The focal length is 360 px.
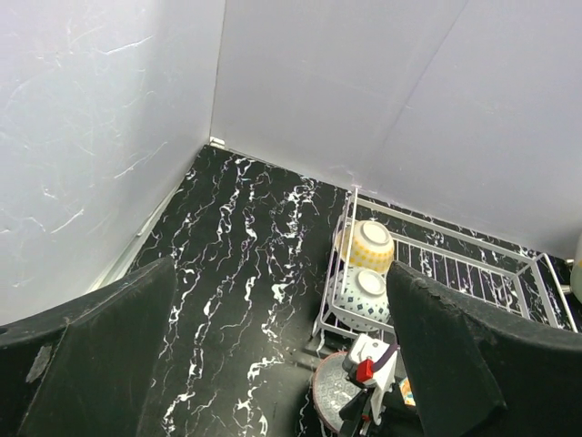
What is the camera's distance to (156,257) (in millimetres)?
624

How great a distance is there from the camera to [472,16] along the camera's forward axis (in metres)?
0.627

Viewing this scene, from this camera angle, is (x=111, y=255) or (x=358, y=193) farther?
(x=358, y=193)

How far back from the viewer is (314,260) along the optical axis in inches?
27.89

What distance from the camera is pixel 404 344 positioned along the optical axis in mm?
125

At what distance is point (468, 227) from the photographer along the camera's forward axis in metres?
0.915

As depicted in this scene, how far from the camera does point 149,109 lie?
1.835 feet

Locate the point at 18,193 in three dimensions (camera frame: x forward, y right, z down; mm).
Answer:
(365, -276, -29)

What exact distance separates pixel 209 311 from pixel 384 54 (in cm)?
58.1

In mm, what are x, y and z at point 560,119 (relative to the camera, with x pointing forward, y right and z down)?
(706, 554, -203)

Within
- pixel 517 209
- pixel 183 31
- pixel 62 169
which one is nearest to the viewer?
pixel 62 169

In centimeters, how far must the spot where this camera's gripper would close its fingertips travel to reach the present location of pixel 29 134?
34.0

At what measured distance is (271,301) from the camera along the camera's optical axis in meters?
0.623

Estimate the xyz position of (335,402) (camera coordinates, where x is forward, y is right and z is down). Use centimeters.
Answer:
(49.0, 7.0, 25.1)

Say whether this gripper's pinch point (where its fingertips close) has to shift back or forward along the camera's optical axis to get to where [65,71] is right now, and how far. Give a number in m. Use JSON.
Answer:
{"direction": "forward", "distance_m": 0.215}

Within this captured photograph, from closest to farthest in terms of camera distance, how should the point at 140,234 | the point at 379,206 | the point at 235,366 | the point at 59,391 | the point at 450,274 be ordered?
1. the point at 59,391
2. the point at 235,366
3. the point at 140,234
4. the point at 379,206
5. the point at 450,274

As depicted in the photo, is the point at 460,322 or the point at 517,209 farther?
the point at 517,209

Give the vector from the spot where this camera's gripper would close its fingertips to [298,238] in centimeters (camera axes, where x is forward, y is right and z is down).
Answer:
(58.8, 3.1, 1.8)

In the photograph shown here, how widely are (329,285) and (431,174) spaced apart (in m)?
0.416

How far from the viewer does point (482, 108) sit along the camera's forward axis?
2.369 feet

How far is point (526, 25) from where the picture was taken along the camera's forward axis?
0.620 metres

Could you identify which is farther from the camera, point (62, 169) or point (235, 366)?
point (235, 366)

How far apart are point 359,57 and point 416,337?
0.702 meters

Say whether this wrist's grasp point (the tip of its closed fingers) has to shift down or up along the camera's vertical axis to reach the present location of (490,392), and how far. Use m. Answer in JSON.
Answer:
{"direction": "down", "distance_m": 0.017}

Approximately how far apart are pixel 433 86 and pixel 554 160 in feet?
1.049

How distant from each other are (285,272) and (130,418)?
56.9cm

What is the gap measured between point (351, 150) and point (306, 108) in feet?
0.477
